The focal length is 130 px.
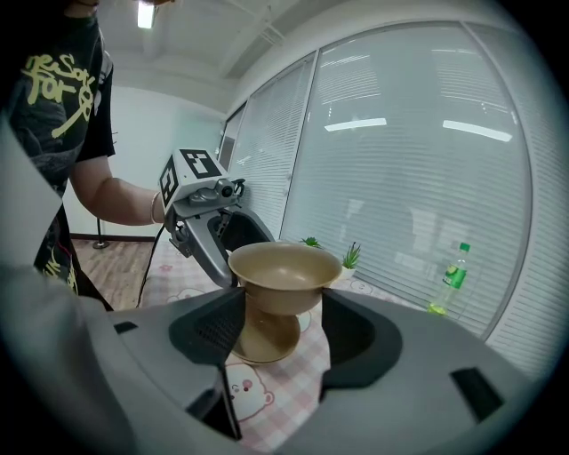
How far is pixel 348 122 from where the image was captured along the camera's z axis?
0.513 m

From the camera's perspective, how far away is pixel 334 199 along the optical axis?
58.2 centimetres

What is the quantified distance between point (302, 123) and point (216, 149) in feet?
6.651

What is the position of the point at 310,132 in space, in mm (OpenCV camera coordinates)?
(144, -534, 674)

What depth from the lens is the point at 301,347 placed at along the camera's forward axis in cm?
17.8

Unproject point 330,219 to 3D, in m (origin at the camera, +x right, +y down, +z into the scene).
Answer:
(0.205, -0.025, 0.596)

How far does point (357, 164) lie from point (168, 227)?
2.113 ft

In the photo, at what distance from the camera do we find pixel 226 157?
201.5 cm

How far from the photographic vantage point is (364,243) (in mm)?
485

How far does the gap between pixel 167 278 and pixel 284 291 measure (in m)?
0.341

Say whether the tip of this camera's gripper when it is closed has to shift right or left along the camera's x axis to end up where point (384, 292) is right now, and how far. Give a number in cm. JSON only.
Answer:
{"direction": "right", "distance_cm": 35.9}

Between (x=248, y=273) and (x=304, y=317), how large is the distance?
217 mm

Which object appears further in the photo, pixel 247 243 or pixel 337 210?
pixel 337 210

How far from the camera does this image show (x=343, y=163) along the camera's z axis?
0.549 metres

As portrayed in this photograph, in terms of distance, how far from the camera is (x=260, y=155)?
1030 mm

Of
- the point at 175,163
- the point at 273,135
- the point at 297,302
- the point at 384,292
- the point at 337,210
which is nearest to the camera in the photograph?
the point at 297,302

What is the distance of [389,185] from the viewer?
0.418 m

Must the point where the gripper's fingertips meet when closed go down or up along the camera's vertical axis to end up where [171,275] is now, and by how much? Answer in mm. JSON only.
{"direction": "down", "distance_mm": 72}

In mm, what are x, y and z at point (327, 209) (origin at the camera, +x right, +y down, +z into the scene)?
(196, -76, 608)

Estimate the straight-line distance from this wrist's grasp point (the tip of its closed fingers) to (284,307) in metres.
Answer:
0.022

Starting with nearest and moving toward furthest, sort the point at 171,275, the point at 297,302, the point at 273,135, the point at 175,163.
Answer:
1. the point at 297,302
2. the point at 175,163
3. the point at 171,275
4. the point at 273,135

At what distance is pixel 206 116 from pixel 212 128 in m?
0.239

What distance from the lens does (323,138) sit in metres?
0.618

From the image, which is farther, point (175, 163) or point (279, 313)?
point (175, 163)

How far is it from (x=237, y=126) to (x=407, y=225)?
2.302 metres

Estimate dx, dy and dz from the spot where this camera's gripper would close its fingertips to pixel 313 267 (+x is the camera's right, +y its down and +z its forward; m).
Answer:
(0.033, -0.013, 0.014)

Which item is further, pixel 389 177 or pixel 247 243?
pixel 389 177
